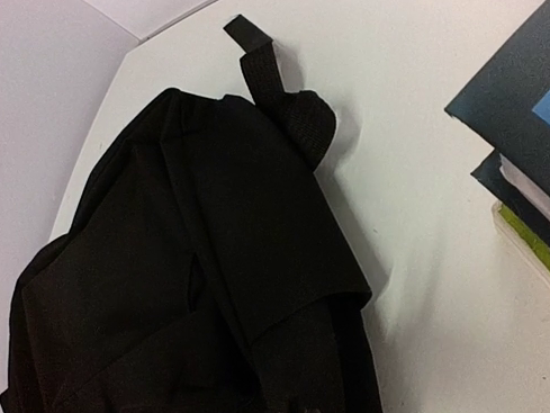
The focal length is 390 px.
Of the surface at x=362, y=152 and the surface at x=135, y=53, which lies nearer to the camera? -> That would be the surface at x=362, y=152.
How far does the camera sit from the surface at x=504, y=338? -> Estimated at 13.6 centimetres.
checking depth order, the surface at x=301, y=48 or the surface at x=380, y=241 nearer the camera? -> Going with the surface at x=380, y=241.
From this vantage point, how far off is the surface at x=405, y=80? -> Depth: 22.1 centimetres.
